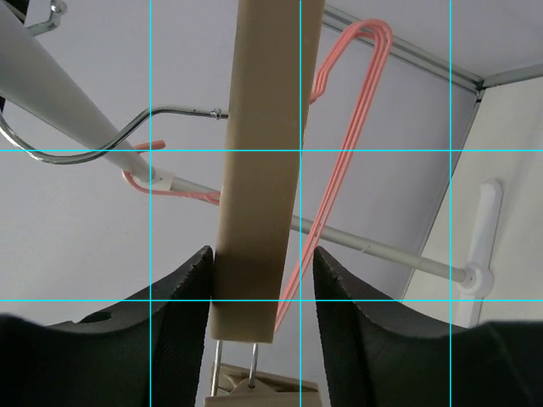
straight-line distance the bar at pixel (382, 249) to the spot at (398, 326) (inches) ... 19
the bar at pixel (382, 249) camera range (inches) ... 21
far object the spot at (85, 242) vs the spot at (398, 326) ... spot at (85, 242)
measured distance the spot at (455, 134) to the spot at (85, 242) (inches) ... 34
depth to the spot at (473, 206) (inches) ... 26
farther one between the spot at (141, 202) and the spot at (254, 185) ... spot at (141, 202)
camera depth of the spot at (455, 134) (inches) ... 31
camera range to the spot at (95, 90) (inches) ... 26
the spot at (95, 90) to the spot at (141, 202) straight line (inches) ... 9
